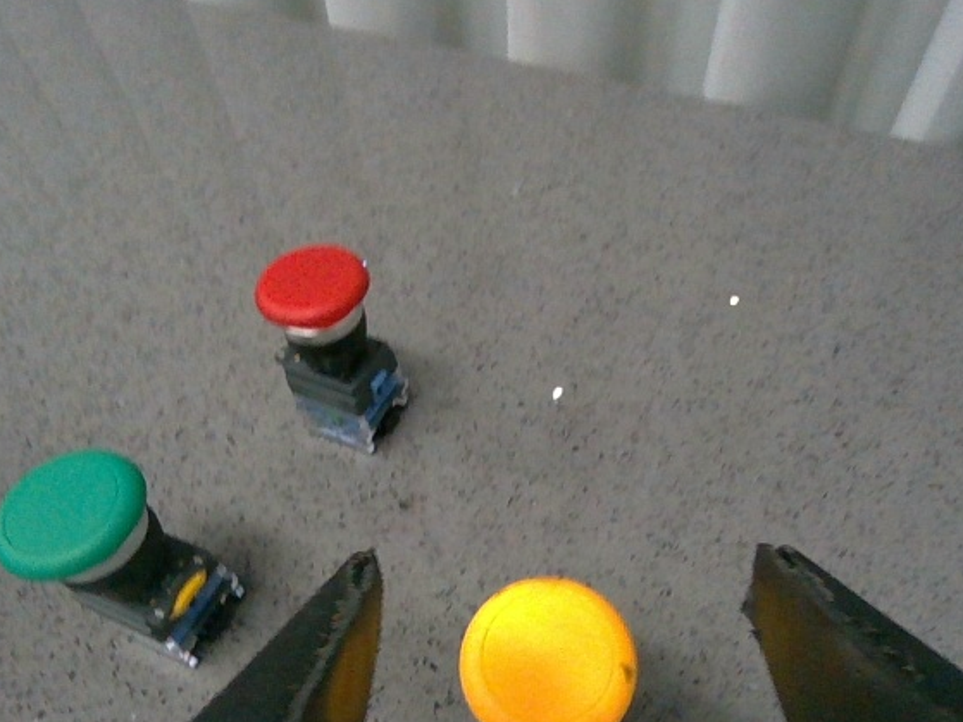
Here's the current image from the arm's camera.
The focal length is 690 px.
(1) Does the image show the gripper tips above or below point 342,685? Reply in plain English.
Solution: In the image, the gripper tips are above point 342,685.
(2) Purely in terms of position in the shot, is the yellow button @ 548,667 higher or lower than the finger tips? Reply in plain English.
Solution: In the shot, the yellow button @ 548,667 appears lower than the finger tips.
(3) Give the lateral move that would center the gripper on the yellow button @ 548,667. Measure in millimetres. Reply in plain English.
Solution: About 5 mm right, I think.
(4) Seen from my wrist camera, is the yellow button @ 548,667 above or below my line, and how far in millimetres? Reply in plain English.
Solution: Move 50 mm down.
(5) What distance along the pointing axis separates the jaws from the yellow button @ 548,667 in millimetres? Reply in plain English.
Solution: Roughly 24 mm.
